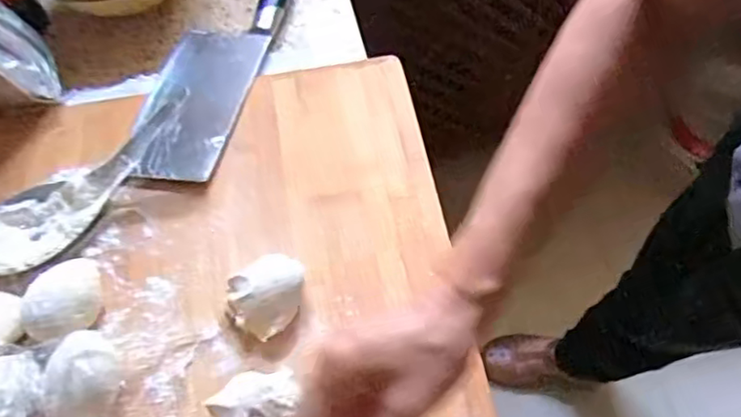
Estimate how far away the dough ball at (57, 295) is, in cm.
47.7
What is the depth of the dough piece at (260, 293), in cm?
48.1
